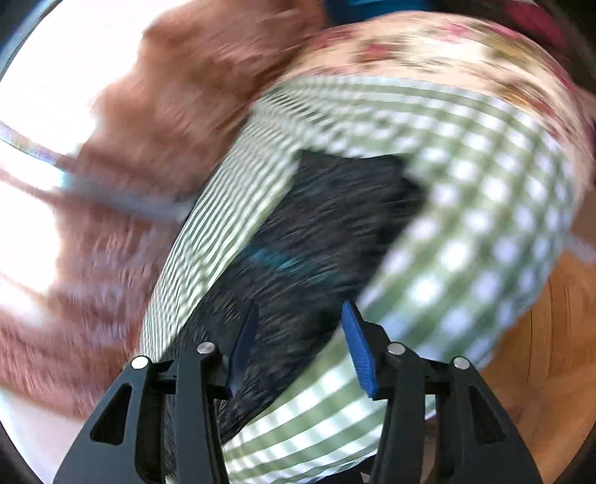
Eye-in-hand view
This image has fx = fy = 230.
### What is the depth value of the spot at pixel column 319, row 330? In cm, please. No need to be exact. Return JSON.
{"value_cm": 18}

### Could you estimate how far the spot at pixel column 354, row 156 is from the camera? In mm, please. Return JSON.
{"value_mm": 231}

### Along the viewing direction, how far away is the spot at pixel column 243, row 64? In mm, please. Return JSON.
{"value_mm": 405}

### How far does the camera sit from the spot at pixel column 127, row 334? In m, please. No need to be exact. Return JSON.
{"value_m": 0.61}

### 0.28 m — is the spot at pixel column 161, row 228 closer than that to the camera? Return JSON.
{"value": false}

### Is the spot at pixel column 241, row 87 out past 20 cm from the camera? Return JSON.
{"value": true}

